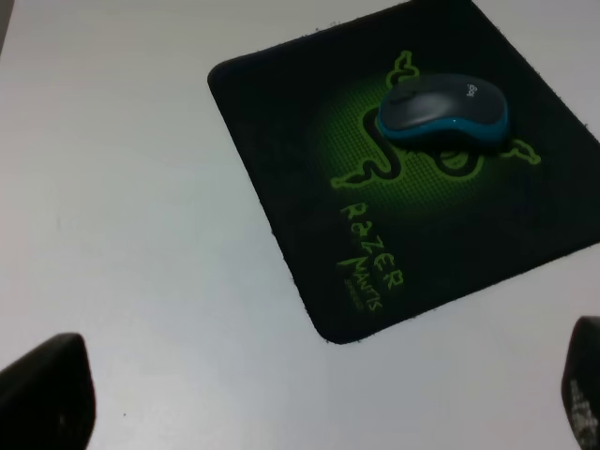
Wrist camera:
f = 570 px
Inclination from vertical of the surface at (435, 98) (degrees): 73
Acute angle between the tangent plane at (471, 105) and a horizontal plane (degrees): 19
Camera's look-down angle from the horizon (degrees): 58
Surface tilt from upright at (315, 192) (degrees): 89
